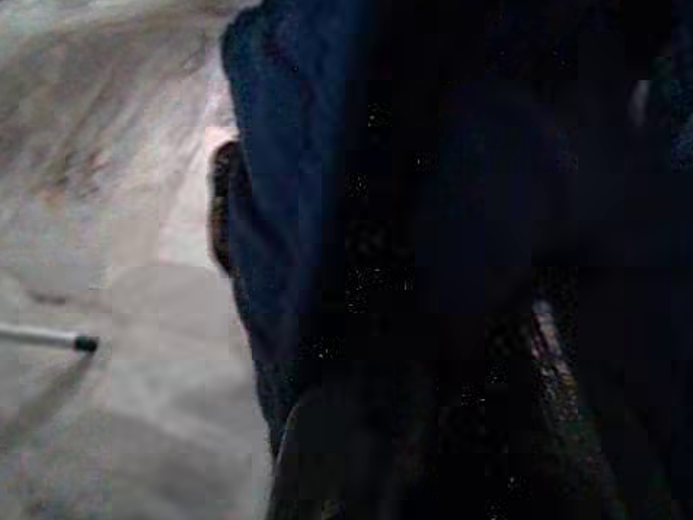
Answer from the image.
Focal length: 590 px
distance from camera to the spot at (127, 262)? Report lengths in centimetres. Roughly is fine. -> ~101 centimetres.
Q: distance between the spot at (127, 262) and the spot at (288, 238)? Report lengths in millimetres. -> ~1005 millimetres.
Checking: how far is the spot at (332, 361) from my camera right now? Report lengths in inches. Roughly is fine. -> ~3 inches.
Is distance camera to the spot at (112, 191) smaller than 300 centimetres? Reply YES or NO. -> YES.
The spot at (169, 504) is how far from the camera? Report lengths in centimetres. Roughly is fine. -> ~76 centimetres.
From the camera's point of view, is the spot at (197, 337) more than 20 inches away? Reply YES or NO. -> YES.
